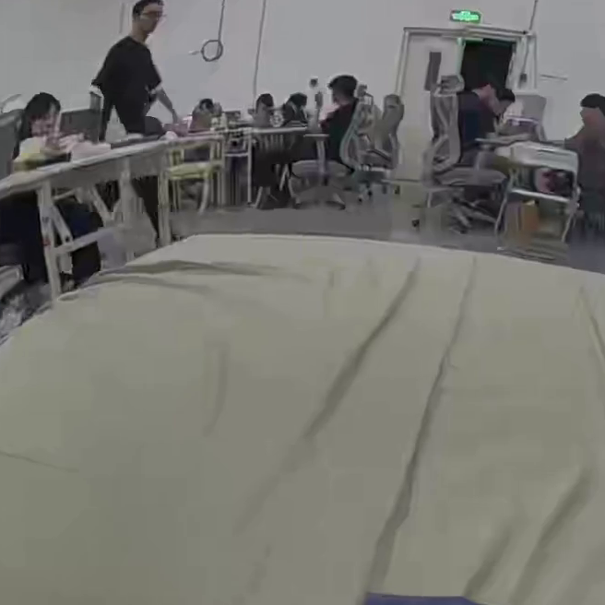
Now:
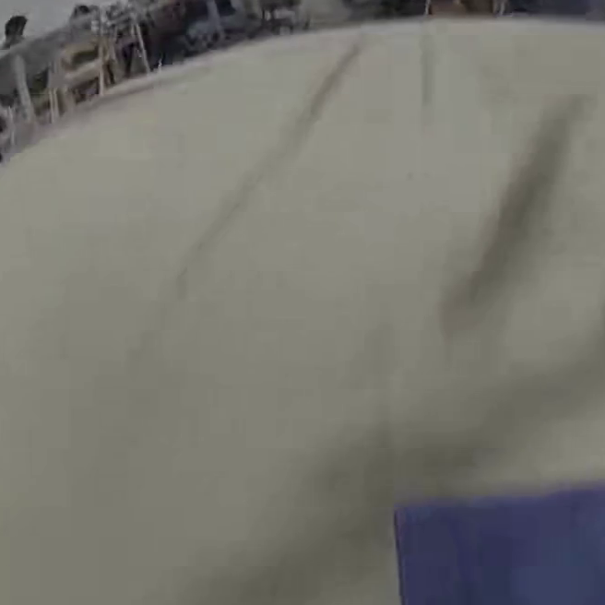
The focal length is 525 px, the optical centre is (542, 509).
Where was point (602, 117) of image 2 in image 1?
[581, 462]
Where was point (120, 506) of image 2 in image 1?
out of view
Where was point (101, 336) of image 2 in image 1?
out of view
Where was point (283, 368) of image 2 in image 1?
out of view
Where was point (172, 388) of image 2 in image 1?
out of view
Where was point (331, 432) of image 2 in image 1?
out of view
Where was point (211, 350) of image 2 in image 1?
out of view
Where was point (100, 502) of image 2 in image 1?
out of view
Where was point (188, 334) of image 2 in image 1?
out of view
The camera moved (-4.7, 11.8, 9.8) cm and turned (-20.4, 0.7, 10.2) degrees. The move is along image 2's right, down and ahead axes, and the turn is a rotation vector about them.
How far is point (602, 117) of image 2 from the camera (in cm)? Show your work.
Match in image 1: (581, 462)
Lens distortion: too large to triangulate
Depth by eye ~ 38.9 cm
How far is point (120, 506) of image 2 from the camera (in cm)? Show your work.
Match in image 1: out of view, so can't triangulate
Depth by eye ~ 16.0 cm
